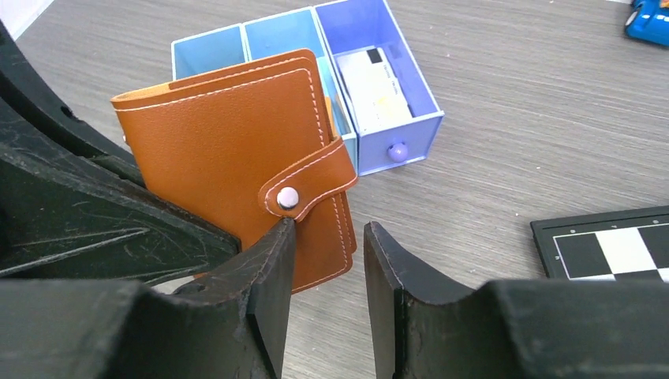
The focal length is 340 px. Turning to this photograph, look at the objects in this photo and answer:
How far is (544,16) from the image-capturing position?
422 mm

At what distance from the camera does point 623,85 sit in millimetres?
374

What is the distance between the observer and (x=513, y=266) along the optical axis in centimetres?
30.2

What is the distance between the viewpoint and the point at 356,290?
30.3 centimetres

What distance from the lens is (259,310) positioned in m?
0.072

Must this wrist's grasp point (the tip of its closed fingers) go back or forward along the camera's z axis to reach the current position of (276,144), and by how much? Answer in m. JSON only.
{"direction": "back", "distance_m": 0.019}

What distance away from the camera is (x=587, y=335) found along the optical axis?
32 millimetres

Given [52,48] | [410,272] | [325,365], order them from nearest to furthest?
[410,272] < [325,365] < [52,48]

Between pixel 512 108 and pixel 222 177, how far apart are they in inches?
13.63

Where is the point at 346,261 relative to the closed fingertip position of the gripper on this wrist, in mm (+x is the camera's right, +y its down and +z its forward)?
(8, 17, 11)

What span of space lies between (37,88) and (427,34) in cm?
40.3

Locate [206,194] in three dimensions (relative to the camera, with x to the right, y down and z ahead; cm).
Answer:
(-5.1, 0.2, 13.4)

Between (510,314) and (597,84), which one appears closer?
(510,314)

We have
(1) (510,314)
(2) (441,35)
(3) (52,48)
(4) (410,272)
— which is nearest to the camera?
(1) (510,314)

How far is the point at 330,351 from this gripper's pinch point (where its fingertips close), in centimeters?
17.8

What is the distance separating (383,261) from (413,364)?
37 millimetres

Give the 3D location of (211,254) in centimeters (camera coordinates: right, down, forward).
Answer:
(-5.2, 2.7, 14.1)

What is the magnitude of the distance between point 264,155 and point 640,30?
1.576 feet

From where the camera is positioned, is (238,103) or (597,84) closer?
(238,103)

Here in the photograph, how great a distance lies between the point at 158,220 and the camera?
12.8 centimetres

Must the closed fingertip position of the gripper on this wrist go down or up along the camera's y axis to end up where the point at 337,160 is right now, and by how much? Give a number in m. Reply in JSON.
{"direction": "up", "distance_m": 0.029}

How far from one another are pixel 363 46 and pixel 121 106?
333 mm

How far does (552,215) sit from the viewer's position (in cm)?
31.9

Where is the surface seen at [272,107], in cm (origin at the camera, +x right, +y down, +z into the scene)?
(-2.3, -3.0, 12.4)

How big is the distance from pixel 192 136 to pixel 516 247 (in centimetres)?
29.4

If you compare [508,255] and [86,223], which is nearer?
[86,223]

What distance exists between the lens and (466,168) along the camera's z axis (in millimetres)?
345
